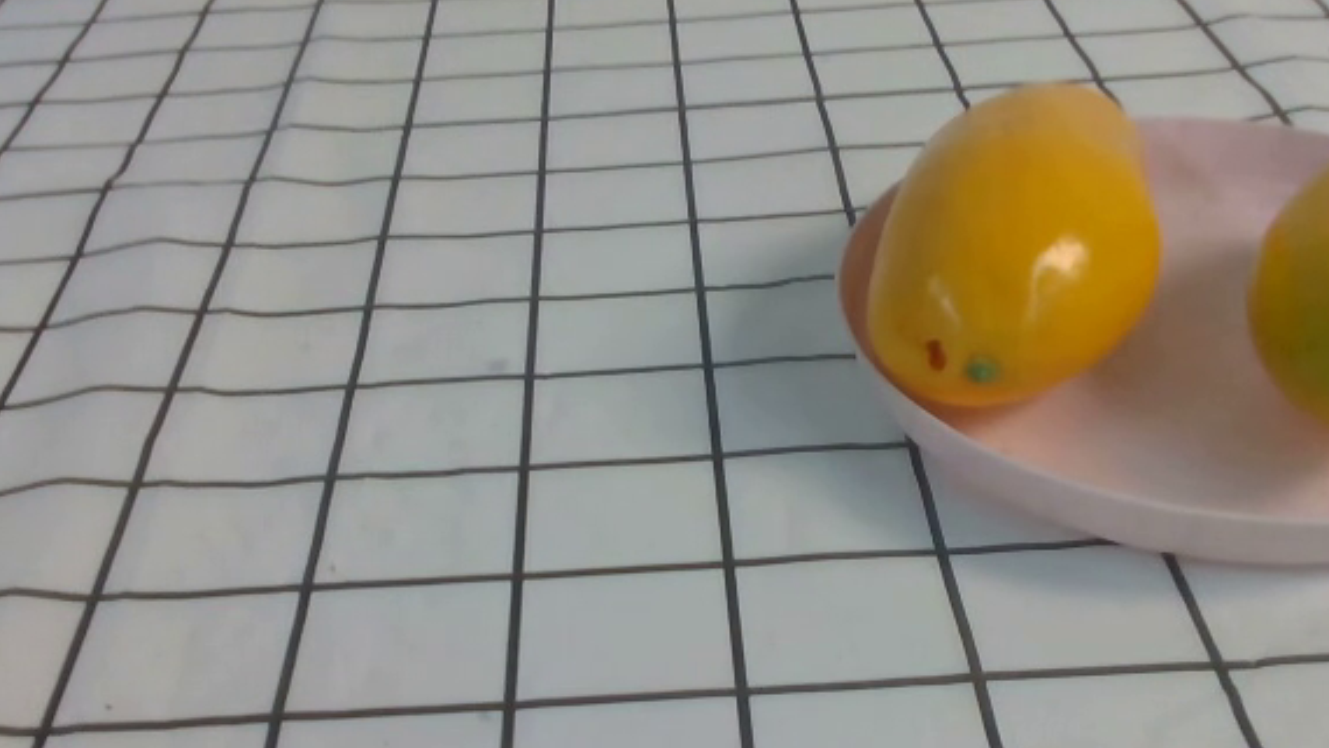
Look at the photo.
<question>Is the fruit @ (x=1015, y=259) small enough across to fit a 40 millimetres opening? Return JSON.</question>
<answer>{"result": false}</answer>
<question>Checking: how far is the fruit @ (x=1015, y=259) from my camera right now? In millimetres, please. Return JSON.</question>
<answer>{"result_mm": 306}</answer>
